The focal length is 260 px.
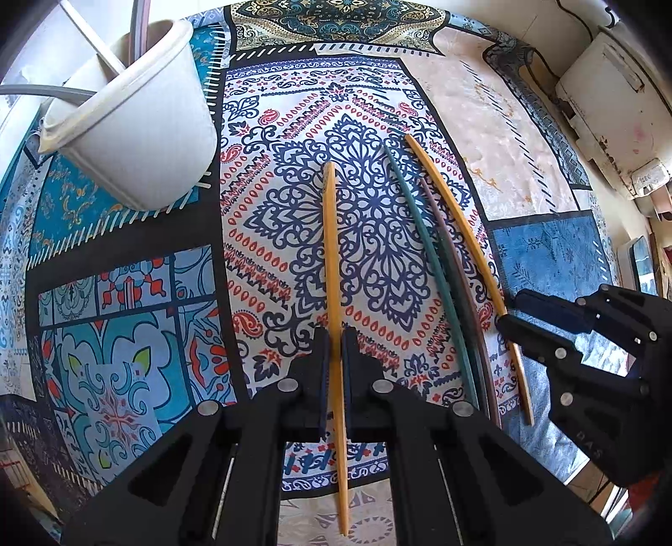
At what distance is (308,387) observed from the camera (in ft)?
0.258

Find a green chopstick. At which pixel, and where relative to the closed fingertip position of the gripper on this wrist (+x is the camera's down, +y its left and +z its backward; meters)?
(424, 235), offset (-0.055, -0.051, -0.012)

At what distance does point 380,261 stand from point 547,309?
0.115 meters

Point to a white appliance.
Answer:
(613, 105)

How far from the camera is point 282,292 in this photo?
0.131 meters

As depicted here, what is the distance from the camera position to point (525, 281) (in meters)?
0.151

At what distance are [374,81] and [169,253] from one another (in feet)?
0.679

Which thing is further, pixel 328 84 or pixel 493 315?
pixel 328 84

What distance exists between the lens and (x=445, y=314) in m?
0.138

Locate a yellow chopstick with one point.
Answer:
(332, 252)

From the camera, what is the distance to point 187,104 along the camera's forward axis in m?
0.093

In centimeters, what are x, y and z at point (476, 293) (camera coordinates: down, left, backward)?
(1.5, -8.7, -14.4)

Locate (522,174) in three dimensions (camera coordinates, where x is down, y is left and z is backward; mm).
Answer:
(-87, -167, -176)

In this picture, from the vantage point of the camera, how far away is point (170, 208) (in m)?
0.133

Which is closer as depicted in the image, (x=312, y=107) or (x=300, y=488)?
(x=300, y=488)

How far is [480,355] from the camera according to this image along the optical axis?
0.133m

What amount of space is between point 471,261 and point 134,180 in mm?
201

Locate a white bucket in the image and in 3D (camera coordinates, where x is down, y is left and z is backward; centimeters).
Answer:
(139, 126), at (-6.1, 8.4, -7.3)

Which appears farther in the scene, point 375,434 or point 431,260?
point 431,260

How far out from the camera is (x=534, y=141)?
0.195 meters

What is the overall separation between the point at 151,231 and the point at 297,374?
12.5 centimetres
